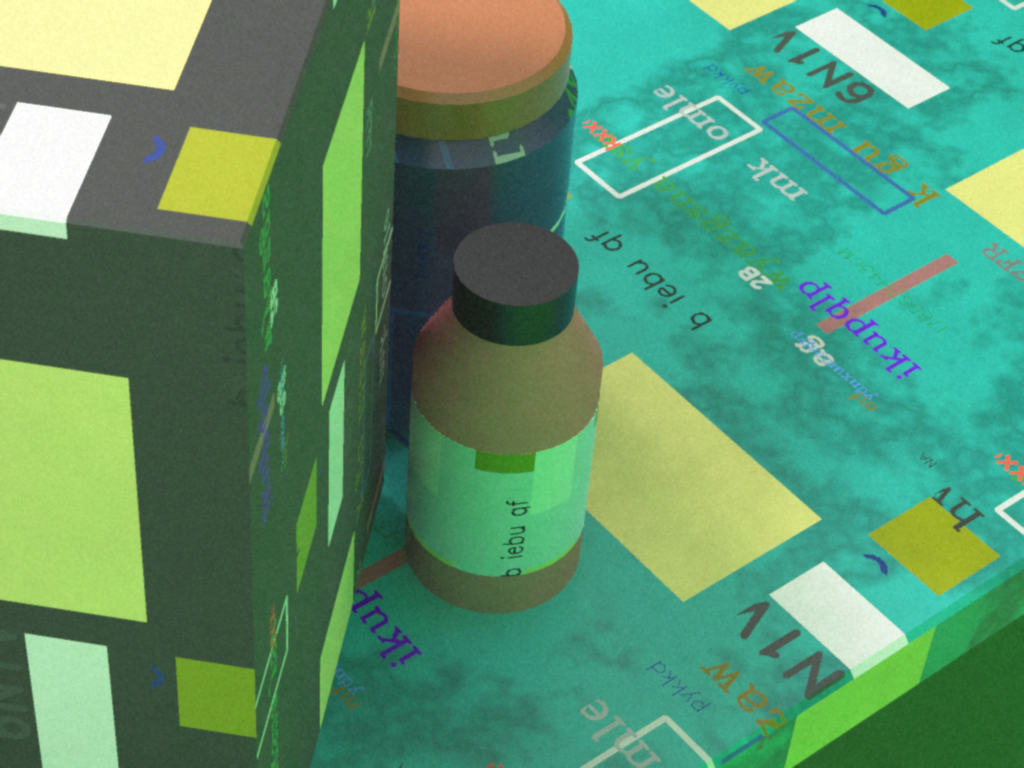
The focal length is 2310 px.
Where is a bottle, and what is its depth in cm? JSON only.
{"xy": [502, 425], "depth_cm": 55.4}
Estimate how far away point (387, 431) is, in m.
0.649
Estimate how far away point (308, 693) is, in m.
0.539
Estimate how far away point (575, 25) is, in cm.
79.3
